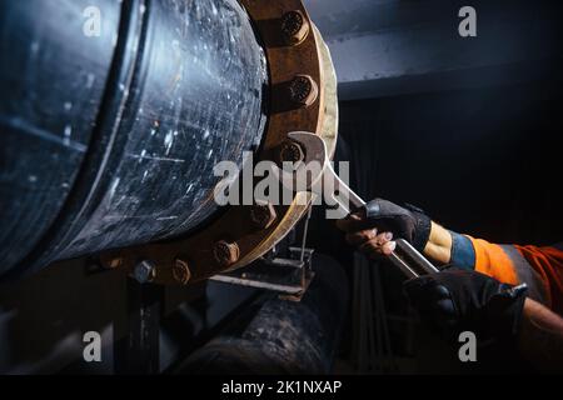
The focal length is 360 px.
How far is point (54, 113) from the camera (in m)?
0.26
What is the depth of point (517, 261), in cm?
81.2
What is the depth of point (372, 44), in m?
1.09
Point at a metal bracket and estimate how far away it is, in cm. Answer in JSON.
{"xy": [275, 274], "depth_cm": 86.4}
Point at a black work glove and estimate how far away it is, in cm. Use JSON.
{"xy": [467, 304], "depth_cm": 63.5}
